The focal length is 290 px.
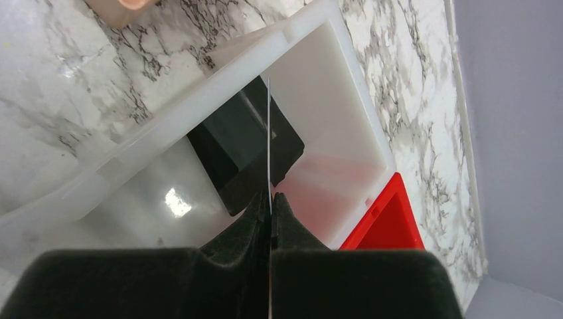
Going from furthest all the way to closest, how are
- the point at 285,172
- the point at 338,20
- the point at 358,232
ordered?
the point at 285,172
the point at 358,232
the point at 338,20

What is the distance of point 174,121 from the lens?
102 millimetres

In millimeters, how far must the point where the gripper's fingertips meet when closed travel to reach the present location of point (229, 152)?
63

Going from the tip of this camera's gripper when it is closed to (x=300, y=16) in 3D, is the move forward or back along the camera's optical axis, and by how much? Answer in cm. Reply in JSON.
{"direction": "back", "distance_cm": 2.1}

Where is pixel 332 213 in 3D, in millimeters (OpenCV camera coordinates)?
(31, 33, 181)

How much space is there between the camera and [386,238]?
25.5cm

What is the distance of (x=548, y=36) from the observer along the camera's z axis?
33.4 cm

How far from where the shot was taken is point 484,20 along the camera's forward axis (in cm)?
36.6

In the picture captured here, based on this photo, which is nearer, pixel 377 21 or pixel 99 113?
pixel 99 113

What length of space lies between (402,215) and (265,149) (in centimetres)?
11.3

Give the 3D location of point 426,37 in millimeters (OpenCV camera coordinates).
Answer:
(170, -146, 338)

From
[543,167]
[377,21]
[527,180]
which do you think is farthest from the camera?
[527,180]

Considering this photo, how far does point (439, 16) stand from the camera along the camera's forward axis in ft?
1.145

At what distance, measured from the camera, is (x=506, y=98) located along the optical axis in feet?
1.328

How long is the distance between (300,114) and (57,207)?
0.155 m

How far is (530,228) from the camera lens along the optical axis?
1.667ft

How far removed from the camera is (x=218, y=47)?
6.93 inches

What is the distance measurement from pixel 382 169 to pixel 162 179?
5.51 inches

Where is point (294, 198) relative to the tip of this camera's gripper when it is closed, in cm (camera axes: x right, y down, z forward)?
(1.3, 0.8, 6.0)

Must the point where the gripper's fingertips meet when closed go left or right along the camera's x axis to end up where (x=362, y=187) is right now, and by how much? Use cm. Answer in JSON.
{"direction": "right", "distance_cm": 5.6}

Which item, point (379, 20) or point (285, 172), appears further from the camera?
point (379, 20)

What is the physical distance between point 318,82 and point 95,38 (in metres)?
0.121

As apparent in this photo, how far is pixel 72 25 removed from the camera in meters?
0.141

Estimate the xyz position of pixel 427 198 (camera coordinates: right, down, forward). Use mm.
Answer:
(202, 52, 402)

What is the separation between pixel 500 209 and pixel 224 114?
0.566m

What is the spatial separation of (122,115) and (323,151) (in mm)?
137

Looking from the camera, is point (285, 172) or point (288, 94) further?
point (285, 172)
